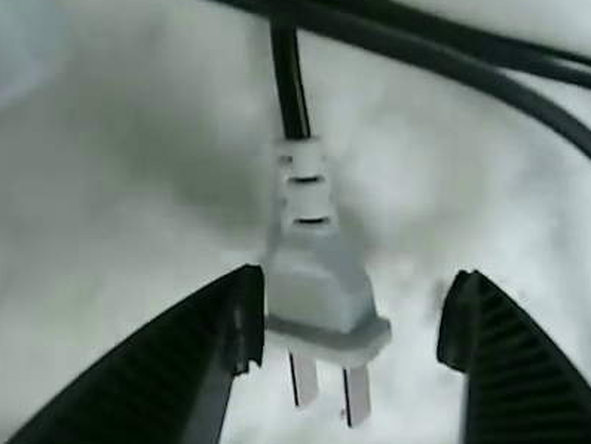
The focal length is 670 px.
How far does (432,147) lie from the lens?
12.7 centimetres

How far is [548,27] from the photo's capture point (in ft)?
0.392

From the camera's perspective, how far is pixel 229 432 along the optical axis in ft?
0.508

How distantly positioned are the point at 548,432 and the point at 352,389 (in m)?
0.048

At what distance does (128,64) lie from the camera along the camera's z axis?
0.123 metres

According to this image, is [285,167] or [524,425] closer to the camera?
[524,425]

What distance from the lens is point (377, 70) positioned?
122 mm

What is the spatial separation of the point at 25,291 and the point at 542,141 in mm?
108

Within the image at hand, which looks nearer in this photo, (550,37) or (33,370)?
(550,37)

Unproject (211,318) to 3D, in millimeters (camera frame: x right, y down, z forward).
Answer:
(-14, 17, 117)

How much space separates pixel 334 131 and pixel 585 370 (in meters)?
0.077

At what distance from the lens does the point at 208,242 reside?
0.445 ft

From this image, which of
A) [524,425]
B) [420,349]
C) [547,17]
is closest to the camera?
[524,425]

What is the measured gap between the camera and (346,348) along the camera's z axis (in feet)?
0.403

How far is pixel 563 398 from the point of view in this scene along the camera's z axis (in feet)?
0.310

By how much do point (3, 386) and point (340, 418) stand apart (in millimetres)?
76

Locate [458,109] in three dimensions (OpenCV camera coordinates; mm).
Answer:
(30, -21, 124)

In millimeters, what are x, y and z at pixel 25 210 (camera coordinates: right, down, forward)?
(-54, -2, 135)

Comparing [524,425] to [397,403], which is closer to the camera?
[524,425]

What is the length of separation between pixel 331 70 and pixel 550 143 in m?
0.043

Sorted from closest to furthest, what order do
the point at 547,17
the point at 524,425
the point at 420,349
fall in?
the point at 524,425 → the point at 547,17 → the point at 420,349

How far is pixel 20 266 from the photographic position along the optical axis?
14.0 cm
